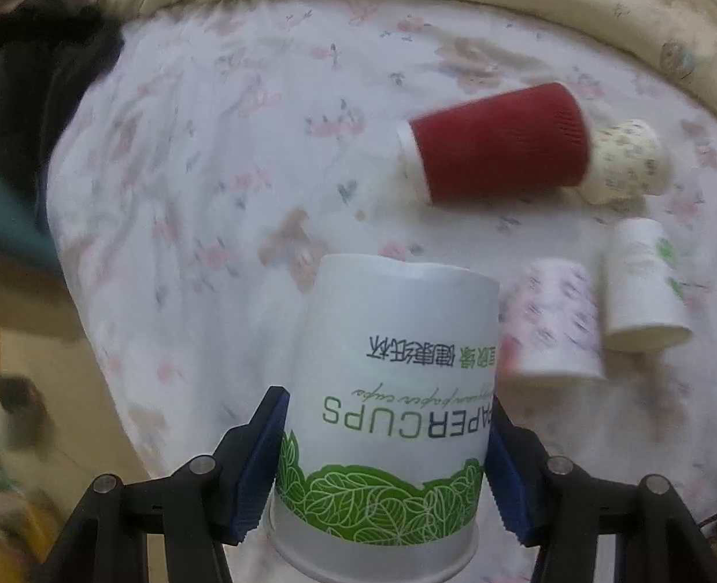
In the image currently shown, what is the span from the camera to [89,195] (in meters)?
0.31

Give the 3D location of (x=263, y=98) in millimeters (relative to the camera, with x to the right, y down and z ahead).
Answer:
(-97, -193, 312)

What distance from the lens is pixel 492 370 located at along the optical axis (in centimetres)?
8.6

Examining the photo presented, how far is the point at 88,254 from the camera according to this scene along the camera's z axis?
11.49 inches

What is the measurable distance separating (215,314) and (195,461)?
0.20m

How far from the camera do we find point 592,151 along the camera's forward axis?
0.20 metres

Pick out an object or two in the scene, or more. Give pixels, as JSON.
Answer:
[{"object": "green leaf band", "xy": [383, 509]}]

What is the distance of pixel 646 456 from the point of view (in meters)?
0.18

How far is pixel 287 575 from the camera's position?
0.20 meters

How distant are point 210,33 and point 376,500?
53.4cm

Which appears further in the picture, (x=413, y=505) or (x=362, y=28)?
(x=362, y=28)

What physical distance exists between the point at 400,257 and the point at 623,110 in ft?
0.89

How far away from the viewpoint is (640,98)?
237 mm

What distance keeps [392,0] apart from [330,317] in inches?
16.80

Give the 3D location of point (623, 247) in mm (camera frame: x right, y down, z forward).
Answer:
(176, -31, 189)

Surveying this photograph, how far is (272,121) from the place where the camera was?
303 mm

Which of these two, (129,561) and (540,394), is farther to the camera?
(540,394)

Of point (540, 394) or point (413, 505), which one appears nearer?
point (413, 505)
